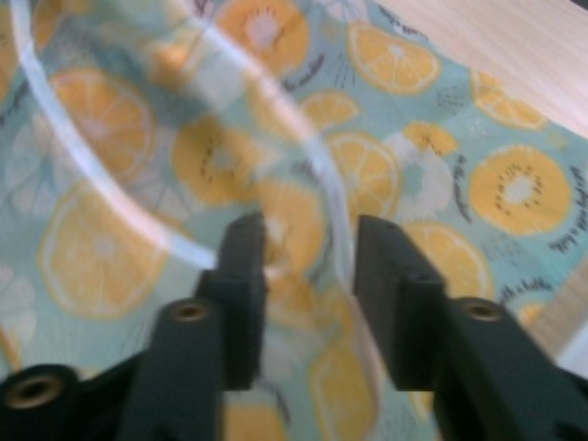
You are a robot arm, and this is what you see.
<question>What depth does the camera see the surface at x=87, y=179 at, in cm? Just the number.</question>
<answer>15.9</answer>
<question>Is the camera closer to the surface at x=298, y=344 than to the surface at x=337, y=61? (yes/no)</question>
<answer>yes</answer>
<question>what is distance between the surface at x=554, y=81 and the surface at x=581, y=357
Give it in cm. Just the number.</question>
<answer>19.2</answer>
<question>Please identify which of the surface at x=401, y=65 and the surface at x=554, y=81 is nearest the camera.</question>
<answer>surface at x=401, y=65</answer>
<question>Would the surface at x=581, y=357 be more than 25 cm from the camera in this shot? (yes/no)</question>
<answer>no</answer>
